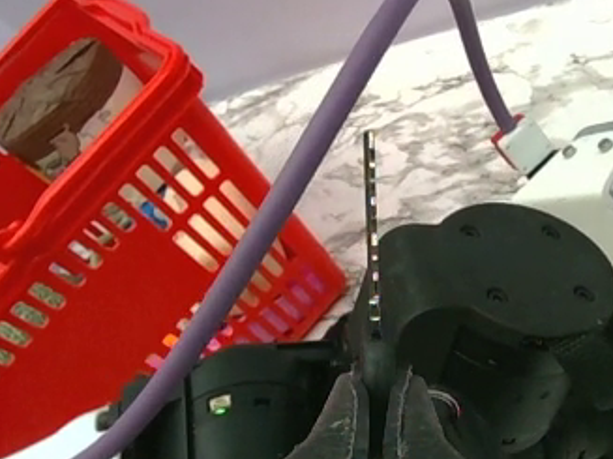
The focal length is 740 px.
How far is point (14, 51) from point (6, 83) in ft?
0.093

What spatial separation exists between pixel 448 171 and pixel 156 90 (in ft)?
0.893

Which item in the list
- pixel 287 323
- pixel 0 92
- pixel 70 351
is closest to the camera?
pixel 70 351

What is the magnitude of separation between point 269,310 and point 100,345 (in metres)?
0.127

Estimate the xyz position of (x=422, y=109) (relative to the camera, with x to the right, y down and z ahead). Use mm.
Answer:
(110, -112, 696)

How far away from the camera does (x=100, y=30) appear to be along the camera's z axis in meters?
0.677

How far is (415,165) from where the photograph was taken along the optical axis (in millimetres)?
655

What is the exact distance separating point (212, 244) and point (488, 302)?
1.134ft

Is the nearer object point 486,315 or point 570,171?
point 486,315

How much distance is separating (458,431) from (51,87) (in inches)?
19.73

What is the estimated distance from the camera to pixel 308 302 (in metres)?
0.590

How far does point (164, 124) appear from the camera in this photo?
1.500 ft

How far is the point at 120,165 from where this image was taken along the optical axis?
0.451 m

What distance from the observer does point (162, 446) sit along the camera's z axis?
0.243m

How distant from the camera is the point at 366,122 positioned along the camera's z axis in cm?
74.1

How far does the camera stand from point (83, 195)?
0.447 meters

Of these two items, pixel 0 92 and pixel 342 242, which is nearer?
pixel 342 242

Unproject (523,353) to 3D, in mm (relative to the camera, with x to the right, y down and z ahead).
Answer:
(60, 34, 195)

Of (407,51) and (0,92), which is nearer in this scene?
(0,92)

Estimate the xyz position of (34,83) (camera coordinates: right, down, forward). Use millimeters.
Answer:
(-213, -114, 634)

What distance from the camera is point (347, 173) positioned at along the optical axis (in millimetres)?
709

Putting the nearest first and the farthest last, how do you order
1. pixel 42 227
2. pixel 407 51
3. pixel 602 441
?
pixel 602 441
pixel 42 227
pixel 407 51

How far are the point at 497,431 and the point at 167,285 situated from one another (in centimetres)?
33.3
